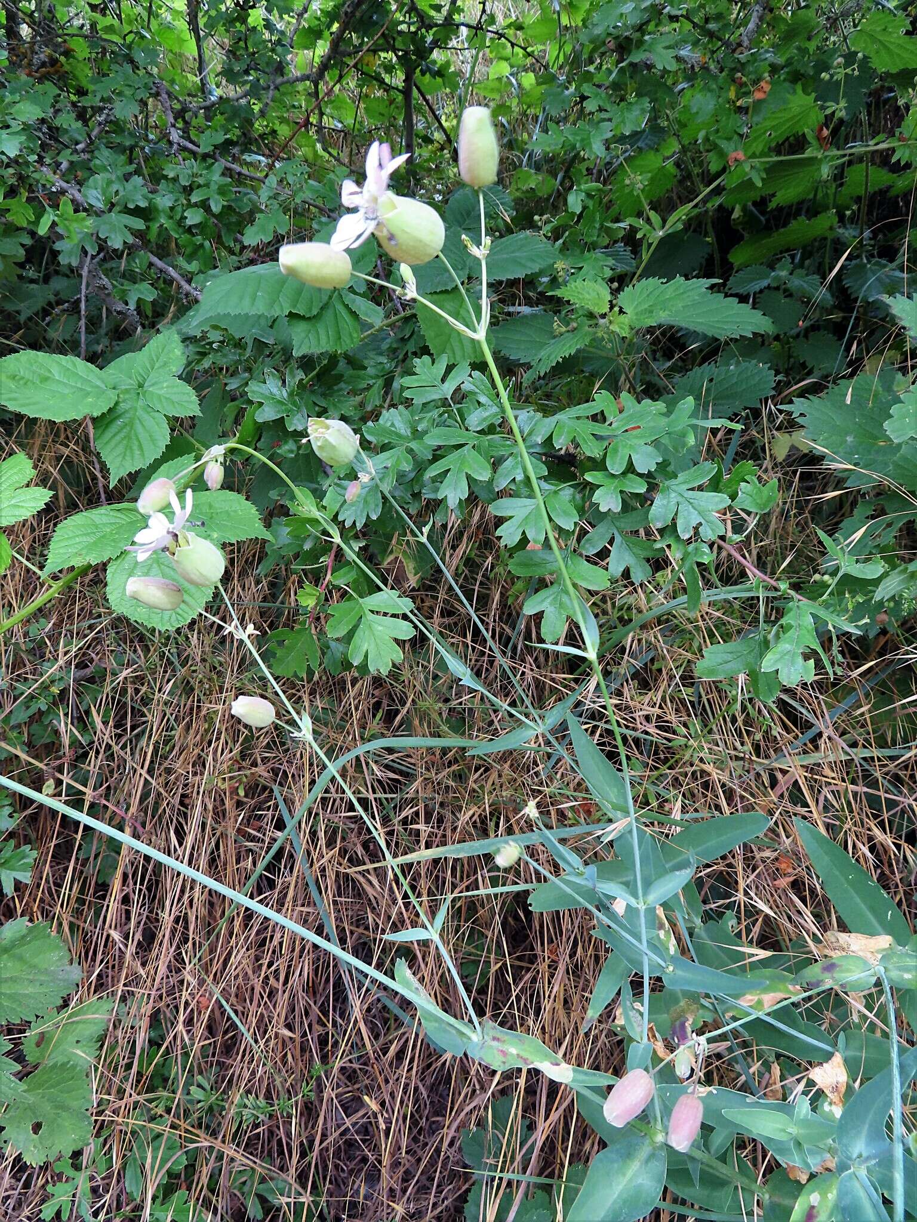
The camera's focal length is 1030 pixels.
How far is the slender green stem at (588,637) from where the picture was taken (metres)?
0.205 m.

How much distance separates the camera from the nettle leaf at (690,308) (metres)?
The nettle leaf at (690,308) sits about 0.286 m away.

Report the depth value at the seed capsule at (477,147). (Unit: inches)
Looks like 7.6 in.

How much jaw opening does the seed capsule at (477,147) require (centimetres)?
That'd be about 0.8 cm.

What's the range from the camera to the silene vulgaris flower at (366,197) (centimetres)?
It's about 17.9 cm away.

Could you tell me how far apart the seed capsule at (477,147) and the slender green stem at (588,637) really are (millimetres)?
About 96 mm, straight-line.

